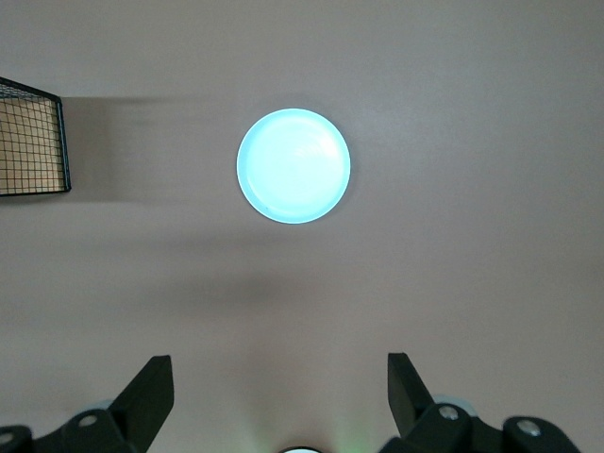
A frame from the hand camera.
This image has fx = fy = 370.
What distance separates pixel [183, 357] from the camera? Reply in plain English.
The estimated depth of pixel [183, 357] from the camera is 26.5in.
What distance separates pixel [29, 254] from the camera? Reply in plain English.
The estimated depth of pixel [29, 254] from the camera is 25.6in.
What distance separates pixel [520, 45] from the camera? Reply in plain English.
The estimated depth of pixel [520, 45] from the camera is 22.5in.
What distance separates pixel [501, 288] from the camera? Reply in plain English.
The estimated depth of pixel [501, 288] from the camera is 25.0in.
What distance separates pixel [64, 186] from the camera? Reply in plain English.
The estimated depth of pixel [64, 186] from the camera is 24.0in.
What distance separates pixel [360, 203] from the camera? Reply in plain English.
The estimated depth of pixel [360, 203] from the camera is 24.4in.
